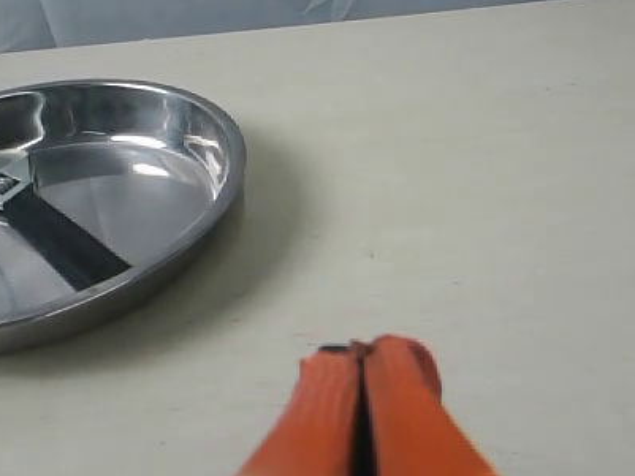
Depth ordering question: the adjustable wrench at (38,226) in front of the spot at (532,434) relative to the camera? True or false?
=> False
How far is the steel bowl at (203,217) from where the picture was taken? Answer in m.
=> Approx. 0.399 m
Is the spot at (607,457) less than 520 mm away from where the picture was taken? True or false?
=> True
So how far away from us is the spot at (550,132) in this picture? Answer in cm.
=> Approx. 50.0 cm
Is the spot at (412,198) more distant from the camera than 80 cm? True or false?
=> False
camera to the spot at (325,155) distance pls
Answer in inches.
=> Approx. 19.8 in
